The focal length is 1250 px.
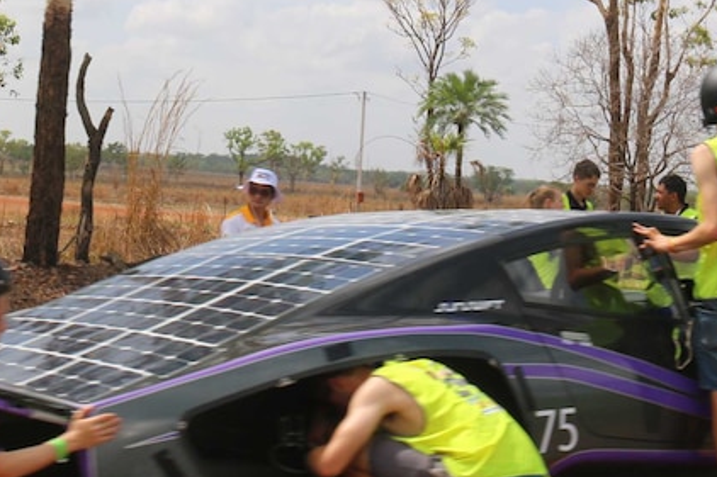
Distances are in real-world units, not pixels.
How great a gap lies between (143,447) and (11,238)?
52.8 feet

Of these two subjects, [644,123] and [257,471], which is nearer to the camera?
[257,471]

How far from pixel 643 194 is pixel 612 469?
23.1 meters

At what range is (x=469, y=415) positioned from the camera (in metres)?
4.62

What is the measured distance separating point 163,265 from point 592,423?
7.03 ft

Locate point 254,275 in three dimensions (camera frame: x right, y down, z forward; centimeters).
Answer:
(-45, 16, 539)

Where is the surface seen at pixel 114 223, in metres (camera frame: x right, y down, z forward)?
(-3.06, -0.19, 15.53)

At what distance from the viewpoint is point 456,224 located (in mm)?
5774

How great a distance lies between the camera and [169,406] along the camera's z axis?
4.30m

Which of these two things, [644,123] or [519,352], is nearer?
[519,352]

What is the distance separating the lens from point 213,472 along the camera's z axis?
4.37 metres

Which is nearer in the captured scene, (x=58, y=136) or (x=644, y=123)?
(x=58, y=136)

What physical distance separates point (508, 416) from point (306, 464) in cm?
78

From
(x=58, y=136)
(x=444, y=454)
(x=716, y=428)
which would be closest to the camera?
(x=444, y=454)

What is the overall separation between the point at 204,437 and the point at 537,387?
1466 millimetres

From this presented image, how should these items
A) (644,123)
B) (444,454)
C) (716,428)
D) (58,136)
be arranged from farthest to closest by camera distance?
(644,123), (58,136), (716,428), (444,454)

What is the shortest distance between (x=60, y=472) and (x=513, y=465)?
2.07 meters

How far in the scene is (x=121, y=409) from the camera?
429 centimetres

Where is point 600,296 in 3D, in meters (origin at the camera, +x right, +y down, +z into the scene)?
(1.07, 0.26, 5.66)

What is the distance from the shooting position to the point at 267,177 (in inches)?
315

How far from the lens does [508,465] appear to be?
4.58 meters

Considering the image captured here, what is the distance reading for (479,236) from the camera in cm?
543

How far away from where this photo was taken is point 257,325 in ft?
15.6
